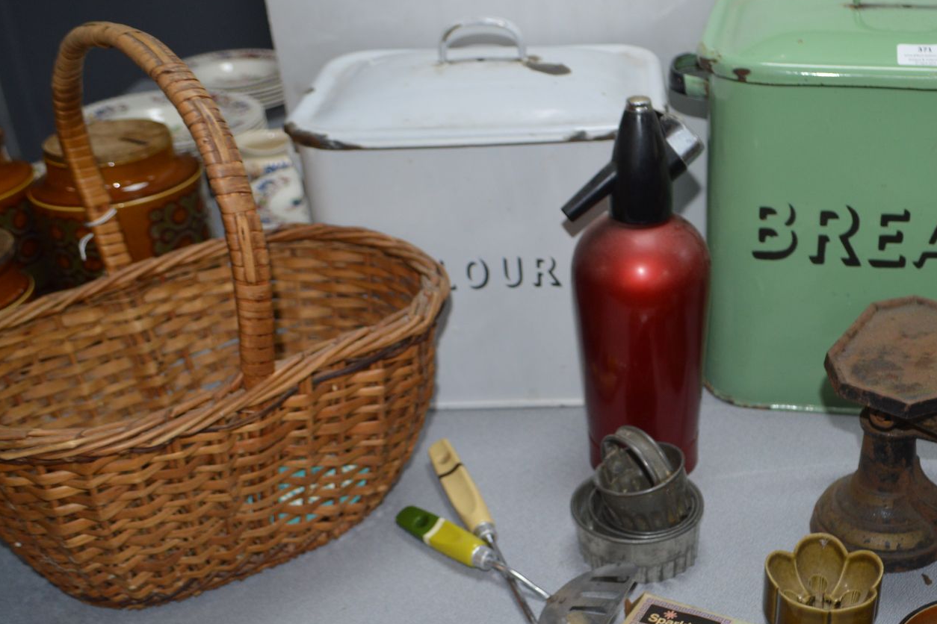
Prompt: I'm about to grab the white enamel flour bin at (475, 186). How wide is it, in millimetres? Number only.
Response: 292

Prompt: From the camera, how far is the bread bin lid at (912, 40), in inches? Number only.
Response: 39.9

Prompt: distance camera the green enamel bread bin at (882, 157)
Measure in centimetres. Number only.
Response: 102.0

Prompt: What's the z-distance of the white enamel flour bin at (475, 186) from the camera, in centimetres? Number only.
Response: 103.9

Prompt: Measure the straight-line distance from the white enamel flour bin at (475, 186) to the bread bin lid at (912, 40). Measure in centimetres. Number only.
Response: 34.0

